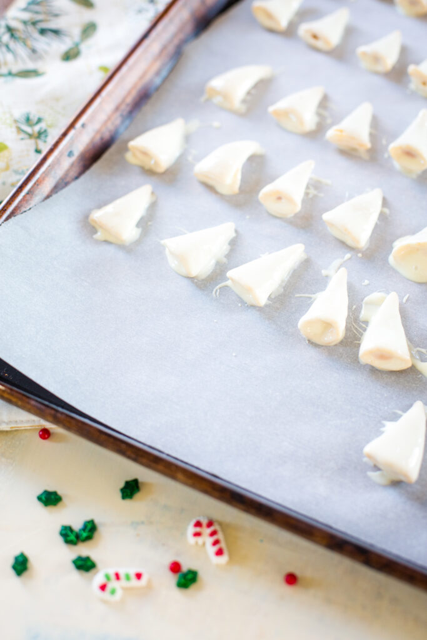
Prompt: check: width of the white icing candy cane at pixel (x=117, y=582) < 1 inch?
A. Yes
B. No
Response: A

